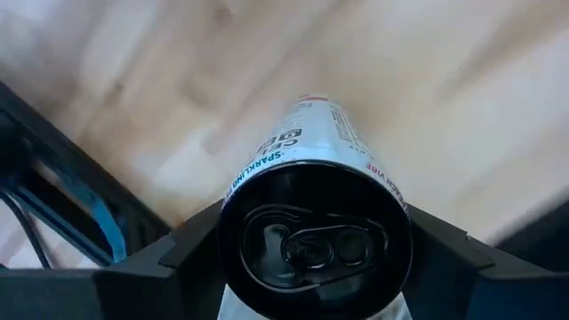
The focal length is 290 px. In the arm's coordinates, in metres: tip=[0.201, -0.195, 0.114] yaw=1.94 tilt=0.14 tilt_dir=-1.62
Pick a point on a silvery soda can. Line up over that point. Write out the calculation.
Silvery soda can: pixel (316, 160)
Where the gripper would land: (313, 212)
Offset right in the picture ≈ 0.002 m
Offset up in the picture ≈ 0.030 m
Picture right, in the arm's axes = (cos(yaw), sin(yaw)) = (cos(1.94), sin(1.94)) = (-0.361, 0.933)
Picture up, in the arm's axes = (-sin(yaw), cos(yaw)) = (-0.933, -0.361)
Move = offset right × picture right + offset up × picture up = 0.002 × (-0.361, 0.933) + 0.030 × (-0.933, -0.361) = (-0.029, -0.009) m
New position = tip + move = (0.201, -0.195) + (-0.029, -0.009) = (0.172, -0.204) m
Distance to move = √((-0.029)² + (-0.009)²) = 0.030 m
Lined up before moving (within 0.02 m)? 0.030 ≥ 0.02, so no
